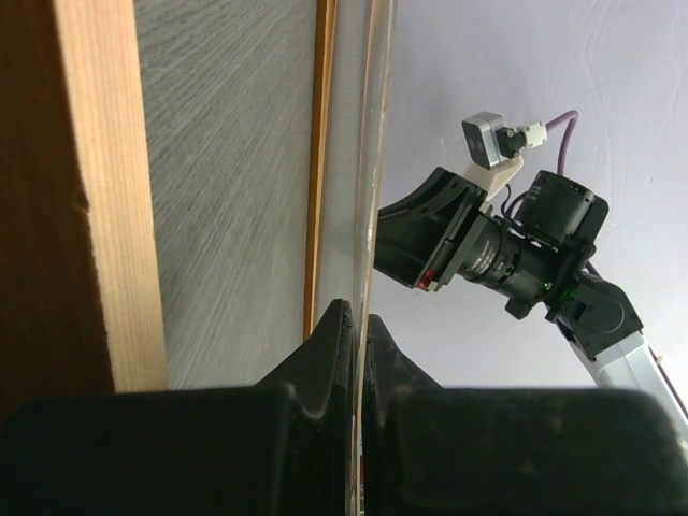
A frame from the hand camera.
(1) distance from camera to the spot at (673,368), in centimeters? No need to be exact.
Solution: about 72cm
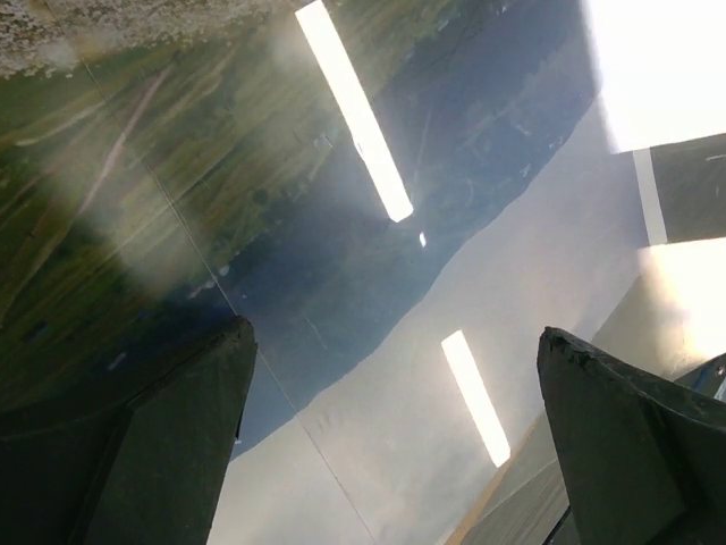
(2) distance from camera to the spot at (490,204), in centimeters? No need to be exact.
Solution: about 20cm
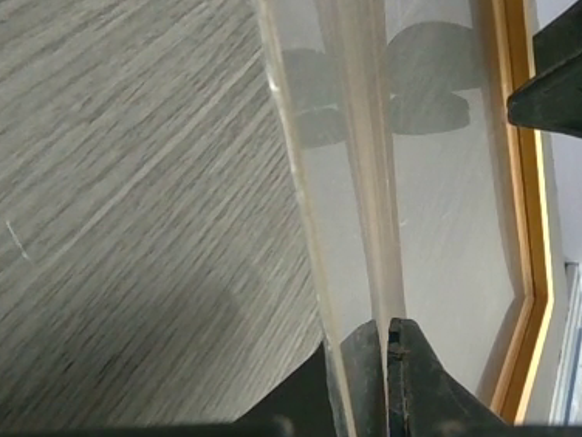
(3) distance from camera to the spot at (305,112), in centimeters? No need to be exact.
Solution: about 17cm
